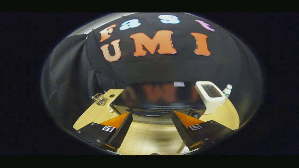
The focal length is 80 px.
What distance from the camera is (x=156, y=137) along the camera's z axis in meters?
0.292

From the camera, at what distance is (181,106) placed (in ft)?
0.792

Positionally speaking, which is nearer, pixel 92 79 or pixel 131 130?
pixel 131 130

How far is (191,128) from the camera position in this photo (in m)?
0.074

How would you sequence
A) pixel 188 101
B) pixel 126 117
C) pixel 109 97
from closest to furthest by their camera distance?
pixel 126 117 < pixel 188 101 < pixel 109 97

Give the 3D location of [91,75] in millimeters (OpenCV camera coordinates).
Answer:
(-867, -200, 841)

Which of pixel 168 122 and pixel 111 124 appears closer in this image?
pixel 111 124

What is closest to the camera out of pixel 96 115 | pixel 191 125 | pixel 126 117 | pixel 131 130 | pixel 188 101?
pixel 191 125

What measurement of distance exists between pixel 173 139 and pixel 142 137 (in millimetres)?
153

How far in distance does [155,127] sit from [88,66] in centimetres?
117.0

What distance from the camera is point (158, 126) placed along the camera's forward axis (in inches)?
13.80

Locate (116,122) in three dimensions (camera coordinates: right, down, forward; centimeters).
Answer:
(-5.6, 6.7, 10.1)

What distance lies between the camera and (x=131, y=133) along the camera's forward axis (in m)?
0.334

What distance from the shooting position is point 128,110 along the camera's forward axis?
276mm

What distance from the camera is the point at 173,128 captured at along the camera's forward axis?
0.318 m

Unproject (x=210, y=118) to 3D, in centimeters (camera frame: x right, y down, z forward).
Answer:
(32.7, 20.4, 29.6)

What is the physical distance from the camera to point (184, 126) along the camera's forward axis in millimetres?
88

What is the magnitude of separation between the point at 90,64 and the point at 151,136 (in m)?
1.194

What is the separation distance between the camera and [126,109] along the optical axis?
0.913 ft

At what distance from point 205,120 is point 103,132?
449 mm

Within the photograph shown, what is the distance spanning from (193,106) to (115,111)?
1.080ft

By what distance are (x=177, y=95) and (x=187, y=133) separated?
0.783ft
